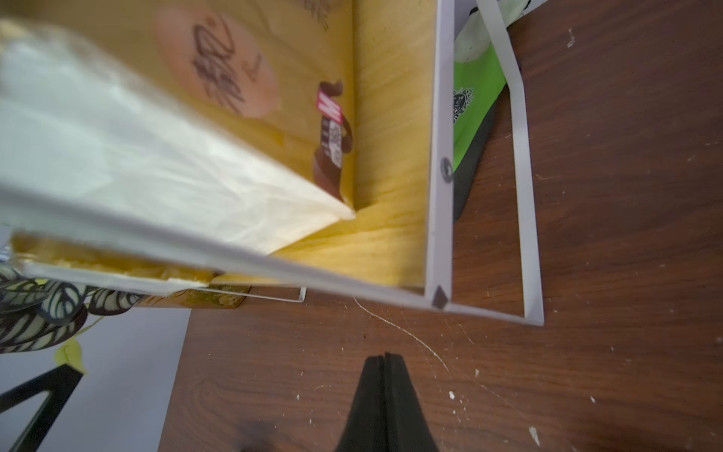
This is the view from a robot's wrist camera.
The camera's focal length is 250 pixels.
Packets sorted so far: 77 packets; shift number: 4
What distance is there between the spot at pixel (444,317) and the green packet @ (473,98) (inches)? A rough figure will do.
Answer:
7
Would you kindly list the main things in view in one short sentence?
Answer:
In view are a gold packet, a white-rimmed holder with a yellow inside, a green packet, a leaf-patterned item, a brown wood-grain surface and a dark gripper.
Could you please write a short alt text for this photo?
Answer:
A close-up, tilted view of a gold packet in a white-rimmed, yellow-lined holder above a dark brown wood-grain surface.
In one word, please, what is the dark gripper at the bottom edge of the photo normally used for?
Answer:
Grasping
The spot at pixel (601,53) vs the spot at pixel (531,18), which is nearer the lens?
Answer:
spot at pixel (601,53)
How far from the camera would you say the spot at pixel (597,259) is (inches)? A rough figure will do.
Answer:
7
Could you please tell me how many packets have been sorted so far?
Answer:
So far, 77 packets have been sorted.
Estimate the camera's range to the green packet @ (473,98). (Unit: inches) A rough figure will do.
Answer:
9
